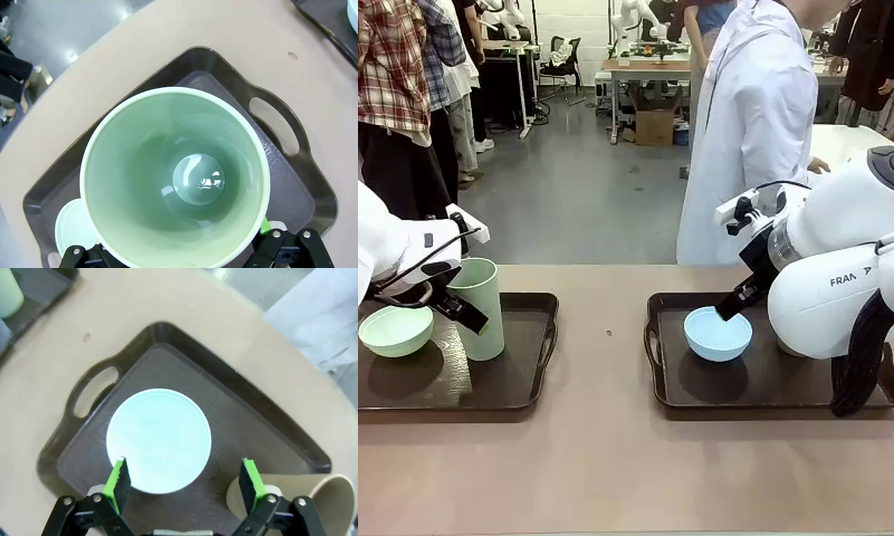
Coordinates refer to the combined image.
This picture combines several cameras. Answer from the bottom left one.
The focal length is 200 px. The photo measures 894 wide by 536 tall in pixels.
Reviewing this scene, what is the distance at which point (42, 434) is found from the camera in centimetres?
23.8

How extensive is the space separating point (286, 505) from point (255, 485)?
0.068 feet

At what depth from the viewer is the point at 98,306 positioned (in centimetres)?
28.7

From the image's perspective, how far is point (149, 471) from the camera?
0.671 feet

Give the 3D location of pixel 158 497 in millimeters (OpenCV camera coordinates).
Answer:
(-30, 118, 245)

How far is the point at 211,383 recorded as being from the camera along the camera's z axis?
28.7 cm

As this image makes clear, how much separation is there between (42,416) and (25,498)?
5.12 inches

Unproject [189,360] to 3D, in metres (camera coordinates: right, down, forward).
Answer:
(0.011, -0.067, 0.289)

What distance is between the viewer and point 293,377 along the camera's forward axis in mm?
323

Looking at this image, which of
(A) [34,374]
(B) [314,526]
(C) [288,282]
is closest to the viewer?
(B) [314,526]

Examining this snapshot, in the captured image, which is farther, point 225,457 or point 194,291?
point 194,291

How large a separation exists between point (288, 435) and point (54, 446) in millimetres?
342

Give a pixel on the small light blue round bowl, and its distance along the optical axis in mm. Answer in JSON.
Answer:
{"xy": [159, 440], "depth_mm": 217}

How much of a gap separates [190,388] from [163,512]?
173mm

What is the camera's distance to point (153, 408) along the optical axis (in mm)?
220

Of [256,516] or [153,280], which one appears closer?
[256,516]

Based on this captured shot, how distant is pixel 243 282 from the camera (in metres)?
1.210

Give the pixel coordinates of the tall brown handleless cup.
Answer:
(313, 497)

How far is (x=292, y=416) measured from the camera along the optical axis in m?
0.306
